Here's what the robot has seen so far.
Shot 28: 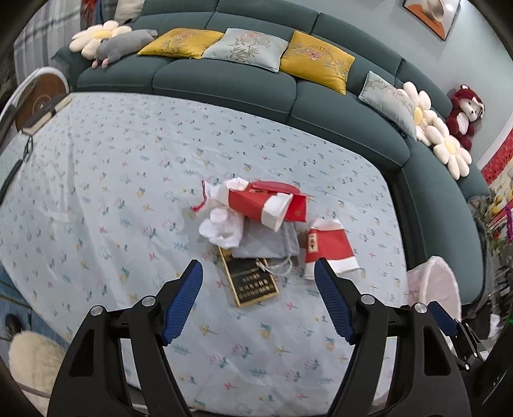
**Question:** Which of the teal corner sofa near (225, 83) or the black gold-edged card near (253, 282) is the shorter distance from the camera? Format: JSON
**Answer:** {"result": "black gold-edged card"}

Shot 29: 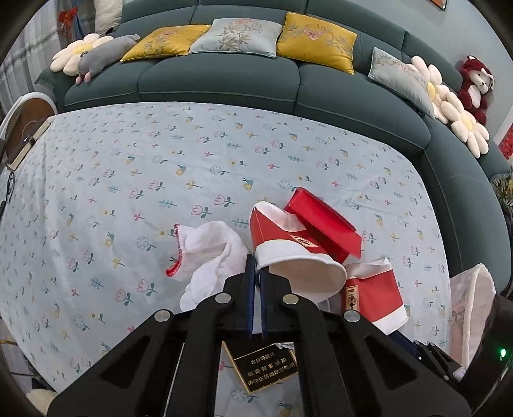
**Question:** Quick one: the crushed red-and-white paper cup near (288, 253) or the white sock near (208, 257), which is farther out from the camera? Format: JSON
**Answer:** {"result": "white sock"}

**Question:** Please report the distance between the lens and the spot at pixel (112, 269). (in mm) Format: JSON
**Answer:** {"result_mm": 172}

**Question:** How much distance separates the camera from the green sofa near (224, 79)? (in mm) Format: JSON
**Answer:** {"result_mm": 636}

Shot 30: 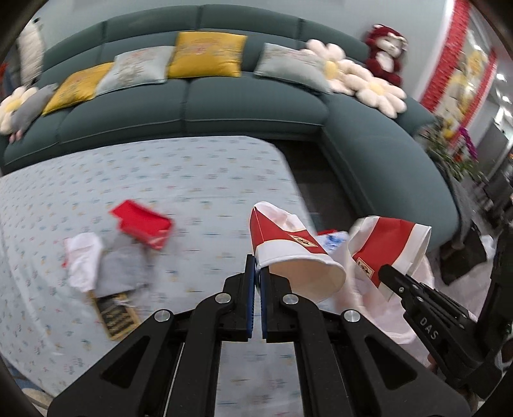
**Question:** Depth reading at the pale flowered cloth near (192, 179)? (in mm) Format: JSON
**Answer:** {"result_mm": 363}

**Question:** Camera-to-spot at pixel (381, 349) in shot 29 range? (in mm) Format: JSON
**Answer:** {"result_mm": 49}

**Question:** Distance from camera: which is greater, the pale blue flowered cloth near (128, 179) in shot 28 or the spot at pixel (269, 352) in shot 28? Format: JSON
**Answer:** {"result": "pale blue flowered cloth near (128, 179) in shot 28"}

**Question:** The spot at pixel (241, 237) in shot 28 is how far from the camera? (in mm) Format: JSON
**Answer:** {"result_mm": 248}

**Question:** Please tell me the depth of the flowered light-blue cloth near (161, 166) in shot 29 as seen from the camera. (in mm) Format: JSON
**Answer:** {"result_mm": 258}

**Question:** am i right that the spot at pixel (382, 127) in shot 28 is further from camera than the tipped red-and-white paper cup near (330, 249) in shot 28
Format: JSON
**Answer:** {"result": true}

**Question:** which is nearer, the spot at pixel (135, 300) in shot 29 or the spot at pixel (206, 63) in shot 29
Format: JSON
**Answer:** {"result": "spot at pixel (135, 300) in shot 29"}

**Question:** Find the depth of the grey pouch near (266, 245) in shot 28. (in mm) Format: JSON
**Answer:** {"result_mm": 260}

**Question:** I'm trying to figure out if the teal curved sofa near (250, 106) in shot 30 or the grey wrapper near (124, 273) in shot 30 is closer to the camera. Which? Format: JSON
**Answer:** {"result": "grey wrapper"}

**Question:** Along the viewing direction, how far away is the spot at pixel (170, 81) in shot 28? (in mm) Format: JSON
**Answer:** {"result_mm": 726}

